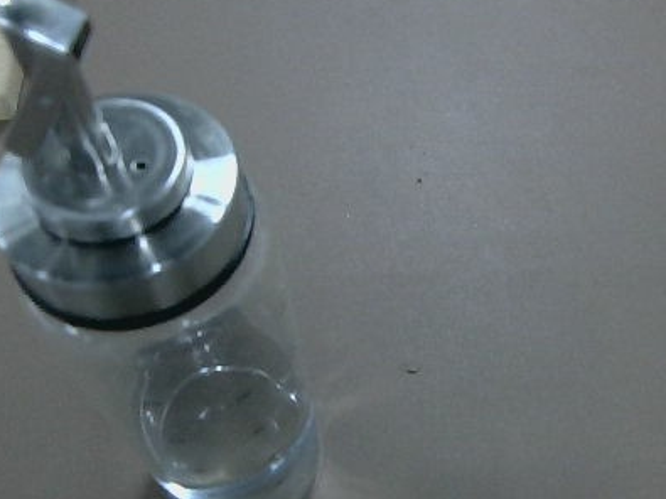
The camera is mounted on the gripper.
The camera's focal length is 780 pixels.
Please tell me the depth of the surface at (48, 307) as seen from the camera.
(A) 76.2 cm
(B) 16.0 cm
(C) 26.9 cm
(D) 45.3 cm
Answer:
B
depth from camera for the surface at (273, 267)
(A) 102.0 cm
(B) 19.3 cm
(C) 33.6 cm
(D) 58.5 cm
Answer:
C
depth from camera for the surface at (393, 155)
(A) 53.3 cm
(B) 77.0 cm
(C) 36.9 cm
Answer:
C
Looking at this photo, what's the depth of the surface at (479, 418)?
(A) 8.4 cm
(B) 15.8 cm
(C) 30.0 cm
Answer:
C
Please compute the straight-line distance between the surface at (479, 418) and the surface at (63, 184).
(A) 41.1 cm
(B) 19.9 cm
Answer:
B
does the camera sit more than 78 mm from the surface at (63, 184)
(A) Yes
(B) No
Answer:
A
